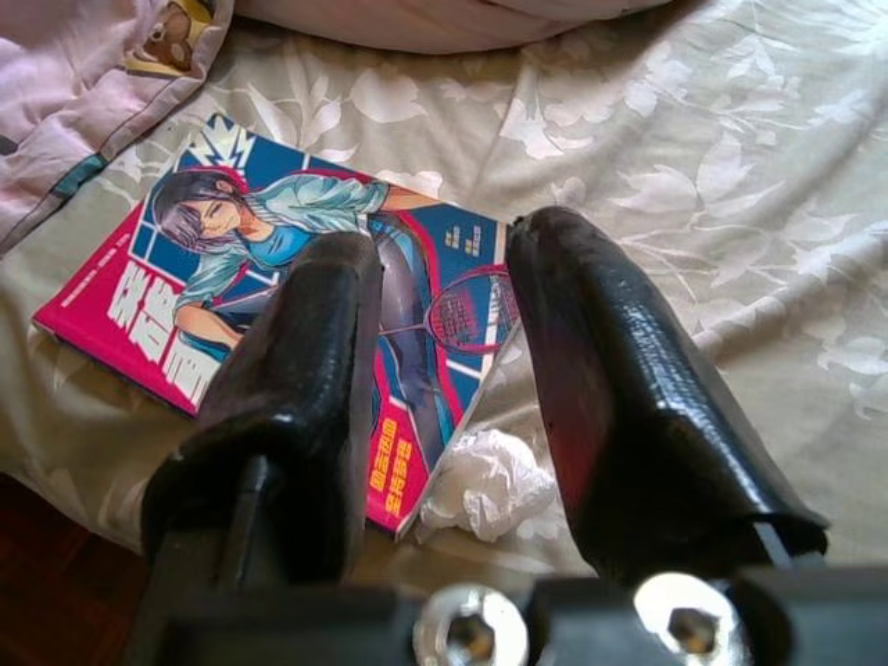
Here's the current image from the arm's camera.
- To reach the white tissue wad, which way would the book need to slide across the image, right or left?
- Right.
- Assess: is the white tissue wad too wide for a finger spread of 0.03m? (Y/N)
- Y.
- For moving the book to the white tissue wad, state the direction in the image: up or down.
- Down.
